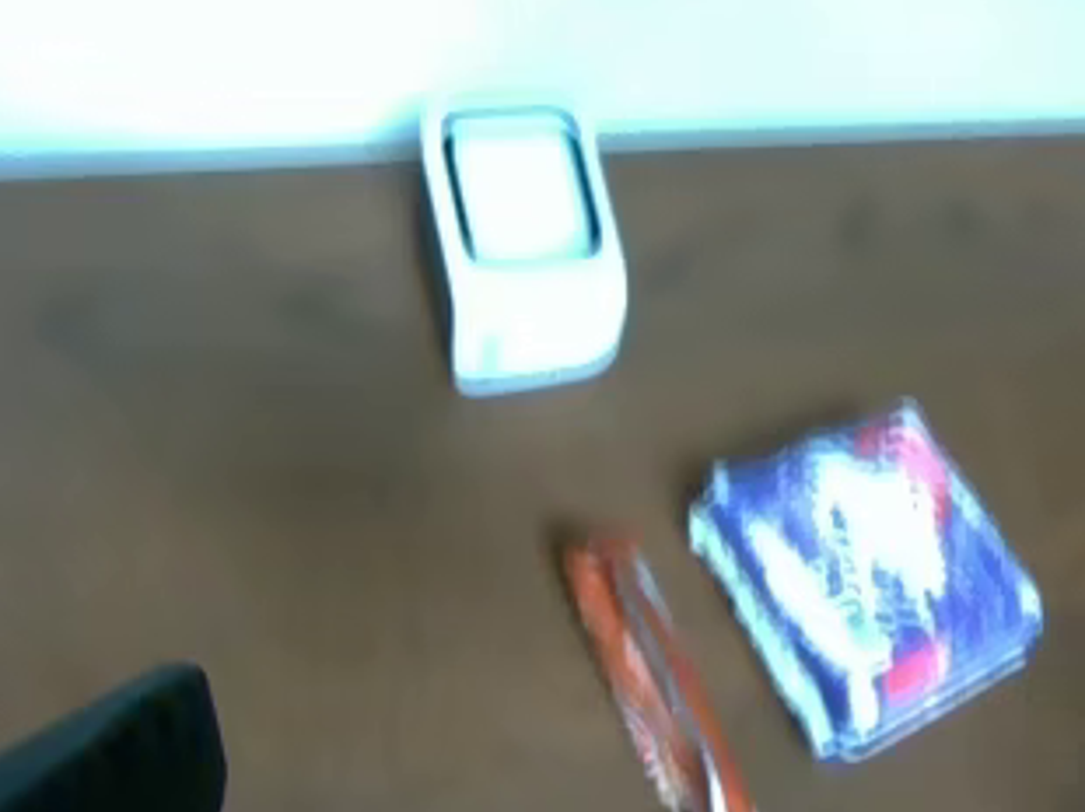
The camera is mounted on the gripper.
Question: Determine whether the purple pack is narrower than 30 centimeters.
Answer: yes

